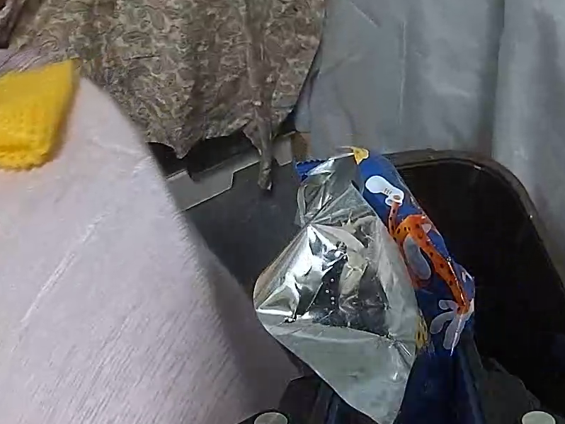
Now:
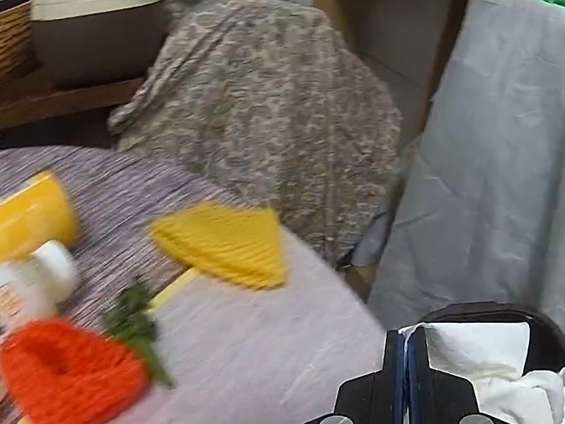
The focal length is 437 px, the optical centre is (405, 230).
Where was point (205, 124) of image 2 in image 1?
[91, 3]
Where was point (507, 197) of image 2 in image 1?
[440, 17]
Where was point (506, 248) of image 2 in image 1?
[446, 80]
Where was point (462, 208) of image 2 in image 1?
[389, 39]
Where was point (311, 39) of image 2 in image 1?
out of view
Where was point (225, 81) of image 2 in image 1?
out of view
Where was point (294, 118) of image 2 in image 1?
out of view
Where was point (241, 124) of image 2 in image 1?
out of view
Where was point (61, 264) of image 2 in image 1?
out of view
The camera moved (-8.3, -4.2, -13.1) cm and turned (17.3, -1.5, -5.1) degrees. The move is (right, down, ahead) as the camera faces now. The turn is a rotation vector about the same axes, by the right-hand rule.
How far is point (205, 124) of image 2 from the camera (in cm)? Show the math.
Match in image 1: (91, 3)
Lens distortion: too large to triangulate
Depth by eye ≈ 68.5 cm
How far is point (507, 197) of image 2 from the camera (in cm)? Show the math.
Match in image 1: (440, 17)
Lens distortion: too large to triangulate
Depth by eye ≈ 62.3 cm
